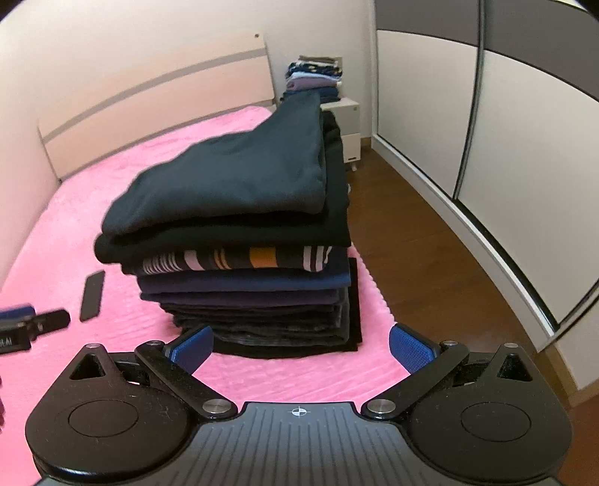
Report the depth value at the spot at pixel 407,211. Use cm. ~143.2 cm
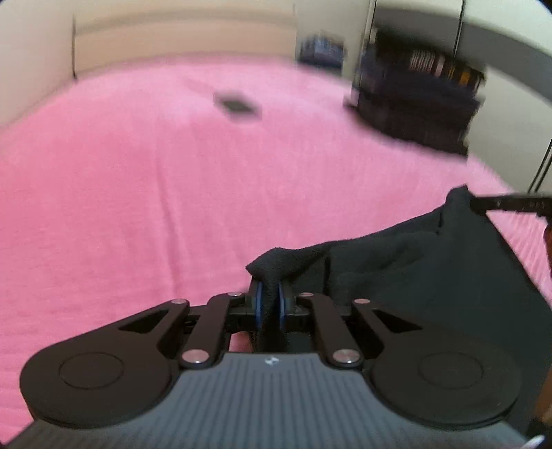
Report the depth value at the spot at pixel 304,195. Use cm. ~33.1 cm
